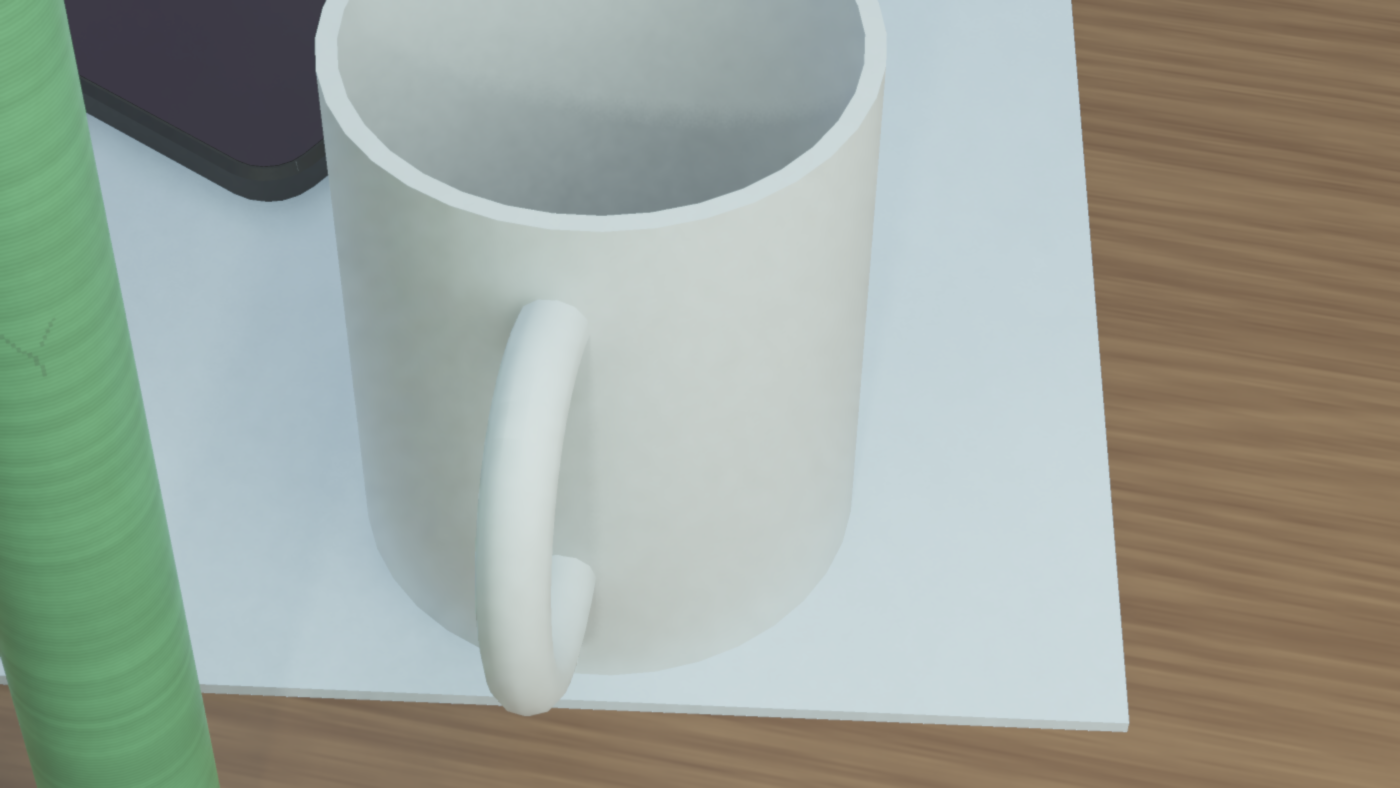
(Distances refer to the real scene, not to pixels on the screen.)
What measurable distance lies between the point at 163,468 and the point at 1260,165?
0.208 metres

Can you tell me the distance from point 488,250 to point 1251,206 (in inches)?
7.52

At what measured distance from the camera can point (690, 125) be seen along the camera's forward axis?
43.6 cm

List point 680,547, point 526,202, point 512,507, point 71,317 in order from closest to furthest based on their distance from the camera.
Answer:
1. point 71,317
2. point 512,507
3. point 680,547
4. point 526,202

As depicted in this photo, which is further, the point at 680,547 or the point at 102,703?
the point at 680,547

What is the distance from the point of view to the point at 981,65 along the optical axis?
1.710ft

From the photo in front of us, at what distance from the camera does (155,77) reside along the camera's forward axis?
1.651 feet

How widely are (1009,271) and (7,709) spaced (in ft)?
0.615

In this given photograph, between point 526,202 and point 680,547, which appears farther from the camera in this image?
point 526,202

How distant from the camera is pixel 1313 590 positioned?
435 millimetres

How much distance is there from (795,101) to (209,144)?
127mm

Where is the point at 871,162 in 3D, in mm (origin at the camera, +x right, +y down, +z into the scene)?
(24, -32, 379)

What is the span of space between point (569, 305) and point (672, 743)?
8.4 centimetres

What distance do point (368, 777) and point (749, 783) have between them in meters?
0.057

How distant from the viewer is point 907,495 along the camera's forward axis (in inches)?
17.54

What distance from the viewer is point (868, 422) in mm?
457

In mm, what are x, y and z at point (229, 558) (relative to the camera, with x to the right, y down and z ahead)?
(-75, 26, 434)

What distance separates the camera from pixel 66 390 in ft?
1.008

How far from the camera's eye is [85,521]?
0.322m

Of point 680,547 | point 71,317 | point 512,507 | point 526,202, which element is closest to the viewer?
point 71,317

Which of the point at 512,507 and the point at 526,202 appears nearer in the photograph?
the point at 512,507

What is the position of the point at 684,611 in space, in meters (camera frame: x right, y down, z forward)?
(-0.002, 0.033, 0.411)

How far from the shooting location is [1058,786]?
1.340 ft
